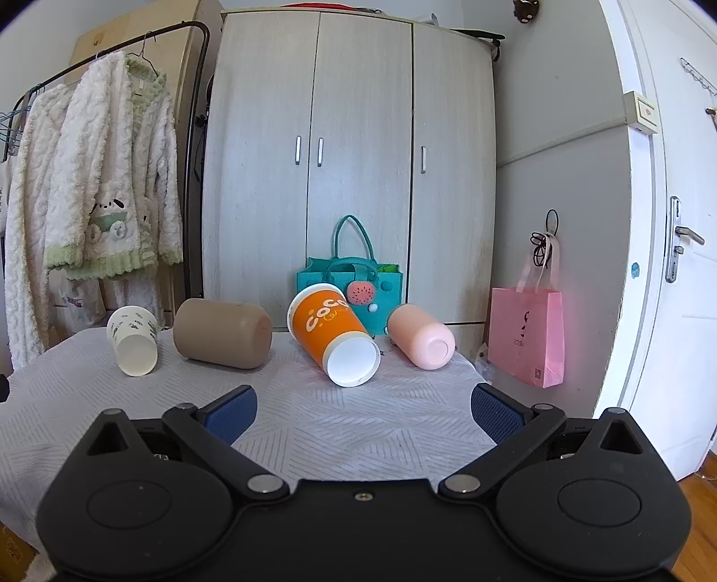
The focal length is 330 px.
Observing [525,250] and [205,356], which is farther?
[525,250]

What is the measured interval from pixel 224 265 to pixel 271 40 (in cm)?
82.2

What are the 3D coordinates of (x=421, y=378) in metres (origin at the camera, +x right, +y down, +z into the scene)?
(0.066, 0.076, 0.372)

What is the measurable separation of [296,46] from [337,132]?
1.234 feet

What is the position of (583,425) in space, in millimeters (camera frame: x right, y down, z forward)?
(62, 32, 75)

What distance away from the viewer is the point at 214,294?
103.4 cm

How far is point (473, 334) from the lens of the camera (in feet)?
4.154

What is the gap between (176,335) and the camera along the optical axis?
0.343 meters

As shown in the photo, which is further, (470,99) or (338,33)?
(470,99)

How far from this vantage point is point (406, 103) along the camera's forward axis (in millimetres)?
995

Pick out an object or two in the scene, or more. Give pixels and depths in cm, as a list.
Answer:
- pink cup [421, 336]: 37.9 cm
- tan cup [222, 334]: 33.8 cm
- teal felt bag [352, 286]: 89.4 cm
- orange paper cup [334, 334]: 33.9 cm
- pink paper bag [527, 336]: 87.2 cm
- wardrobe [353, 156]: 101.3 cm

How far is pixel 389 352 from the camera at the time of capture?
0.446 m

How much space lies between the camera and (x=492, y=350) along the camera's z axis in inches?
41.27

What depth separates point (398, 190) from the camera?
1.070 meters

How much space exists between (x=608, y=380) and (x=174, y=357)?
0.877 metres

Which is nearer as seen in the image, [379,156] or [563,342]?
[563,342]

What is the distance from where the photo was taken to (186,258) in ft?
3.132

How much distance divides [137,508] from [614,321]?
843 millimetres
